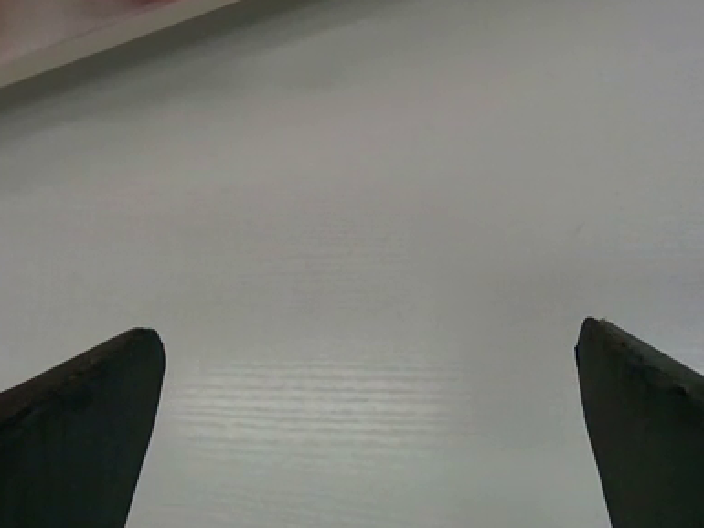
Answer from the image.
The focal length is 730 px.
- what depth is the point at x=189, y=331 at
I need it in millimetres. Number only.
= 380
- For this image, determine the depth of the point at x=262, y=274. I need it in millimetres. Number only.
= 379
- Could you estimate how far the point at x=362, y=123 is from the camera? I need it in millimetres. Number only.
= 391
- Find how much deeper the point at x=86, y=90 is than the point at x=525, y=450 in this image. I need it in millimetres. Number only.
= 132
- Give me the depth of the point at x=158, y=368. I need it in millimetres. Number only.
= 151
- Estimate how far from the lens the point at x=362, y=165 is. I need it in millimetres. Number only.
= 383
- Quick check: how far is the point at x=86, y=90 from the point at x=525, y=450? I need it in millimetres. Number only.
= 333
